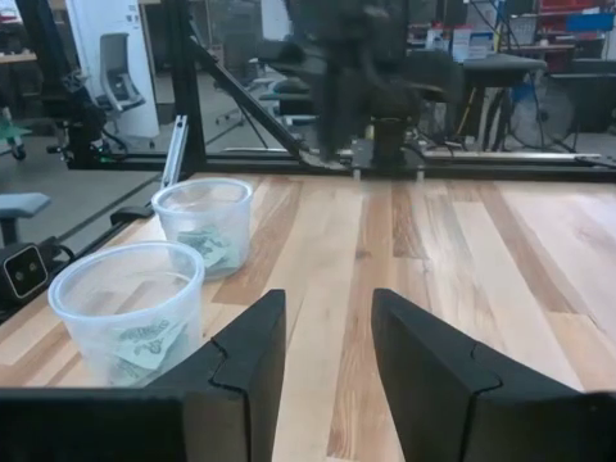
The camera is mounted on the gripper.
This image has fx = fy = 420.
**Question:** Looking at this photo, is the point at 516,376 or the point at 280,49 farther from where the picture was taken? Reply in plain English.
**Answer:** The more distant is the point at 280,49.

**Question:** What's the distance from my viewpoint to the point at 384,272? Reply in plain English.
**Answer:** About 0.454 meters from the camera.

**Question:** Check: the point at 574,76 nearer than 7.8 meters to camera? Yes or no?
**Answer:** Yes.

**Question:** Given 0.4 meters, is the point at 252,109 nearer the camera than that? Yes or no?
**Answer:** No.

